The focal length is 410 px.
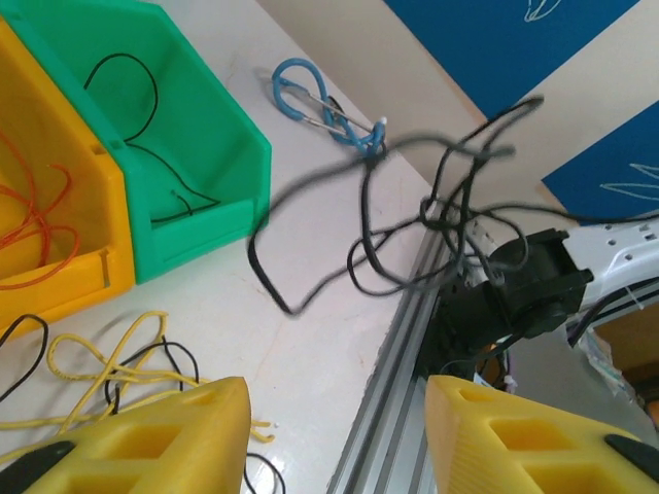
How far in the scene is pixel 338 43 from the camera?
26.82 inches

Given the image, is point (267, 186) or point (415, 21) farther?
point (415, 21)

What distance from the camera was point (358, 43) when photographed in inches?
26.32

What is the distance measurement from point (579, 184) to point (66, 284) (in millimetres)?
696

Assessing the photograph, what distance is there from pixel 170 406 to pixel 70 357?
177mm

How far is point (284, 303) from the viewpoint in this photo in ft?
1.077

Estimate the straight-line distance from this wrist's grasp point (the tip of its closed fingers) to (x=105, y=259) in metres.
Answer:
0.163

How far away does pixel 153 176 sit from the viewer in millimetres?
311

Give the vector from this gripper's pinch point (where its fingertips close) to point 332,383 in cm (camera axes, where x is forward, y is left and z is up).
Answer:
(22.3, 0.0, -7.2)

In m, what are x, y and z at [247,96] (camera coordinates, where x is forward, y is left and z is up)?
(0.466, 0.095, 0.173)

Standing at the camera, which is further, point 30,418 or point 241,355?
point 241,355

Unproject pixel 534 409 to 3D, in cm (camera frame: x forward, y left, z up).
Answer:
(7.2, -3.7, -2.9)

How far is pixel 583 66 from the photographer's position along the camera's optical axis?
1.865 feet

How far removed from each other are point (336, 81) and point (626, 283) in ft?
1.774

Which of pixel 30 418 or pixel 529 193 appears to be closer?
pixel 30 418

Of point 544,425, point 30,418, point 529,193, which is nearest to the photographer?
point 544,425

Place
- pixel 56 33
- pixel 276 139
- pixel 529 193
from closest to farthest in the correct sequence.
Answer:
pixel 56 33 → pixel 276 139 → pixel 529 193

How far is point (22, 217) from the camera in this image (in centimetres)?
22.9

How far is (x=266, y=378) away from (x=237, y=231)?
10.6cm

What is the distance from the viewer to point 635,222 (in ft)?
1.201

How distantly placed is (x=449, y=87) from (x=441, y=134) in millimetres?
74

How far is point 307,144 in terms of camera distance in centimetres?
49.2

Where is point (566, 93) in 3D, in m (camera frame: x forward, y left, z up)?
(0.590, -0.348, 0.226)

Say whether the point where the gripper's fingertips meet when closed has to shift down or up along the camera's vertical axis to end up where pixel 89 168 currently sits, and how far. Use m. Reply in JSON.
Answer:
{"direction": "up", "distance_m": 0.073}

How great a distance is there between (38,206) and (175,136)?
12.3cm

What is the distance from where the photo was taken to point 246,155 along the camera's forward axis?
300mm

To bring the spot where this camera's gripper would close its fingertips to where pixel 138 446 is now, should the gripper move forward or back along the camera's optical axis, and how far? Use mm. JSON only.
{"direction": "back", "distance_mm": 22}
